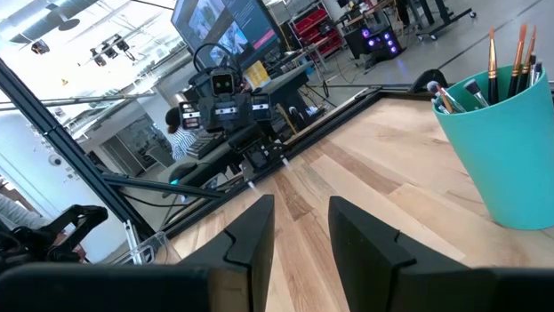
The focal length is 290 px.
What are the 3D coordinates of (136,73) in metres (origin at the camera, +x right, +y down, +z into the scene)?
(-2.268, -1.334, 4.626)

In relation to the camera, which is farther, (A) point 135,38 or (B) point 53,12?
(A) point 135,38

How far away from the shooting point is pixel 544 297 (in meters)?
0.036

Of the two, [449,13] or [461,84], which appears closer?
[461,84]

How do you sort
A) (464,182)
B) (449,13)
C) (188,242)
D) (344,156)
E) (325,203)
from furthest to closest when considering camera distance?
1. (449,13)
2. (188,242)
3. (344,156)
4. (325,203)
5. (464,182)

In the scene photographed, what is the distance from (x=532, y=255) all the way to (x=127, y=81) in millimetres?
5233

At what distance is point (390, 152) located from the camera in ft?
1.649

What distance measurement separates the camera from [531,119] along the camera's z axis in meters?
0.212

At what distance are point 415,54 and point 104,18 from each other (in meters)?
4.690

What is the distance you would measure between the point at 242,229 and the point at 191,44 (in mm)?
1562

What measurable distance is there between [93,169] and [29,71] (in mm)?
4390

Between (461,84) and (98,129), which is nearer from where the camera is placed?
(461,84)

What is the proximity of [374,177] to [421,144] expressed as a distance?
9.5 cm

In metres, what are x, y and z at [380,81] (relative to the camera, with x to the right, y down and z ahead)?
(1.477, -1.069, 4.139)

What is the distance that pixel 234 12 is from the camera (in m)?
1.045

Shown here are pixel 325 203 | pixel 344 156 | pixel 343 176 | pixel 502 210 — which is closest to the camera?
pixel 502 210

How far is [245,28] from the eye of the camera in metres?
1.055

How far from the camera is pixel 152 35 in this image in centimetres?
461.0

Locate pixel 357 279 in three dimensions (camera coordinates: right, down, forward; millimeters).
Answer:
(22, 33, 78)

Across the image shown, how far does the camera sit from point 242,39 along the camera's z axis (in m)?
1.113

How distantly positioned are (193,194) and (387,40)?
483.2cm

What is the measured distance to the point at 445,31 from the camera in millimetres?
4372

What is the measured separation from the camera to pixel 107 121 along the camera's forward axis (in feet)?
15.019
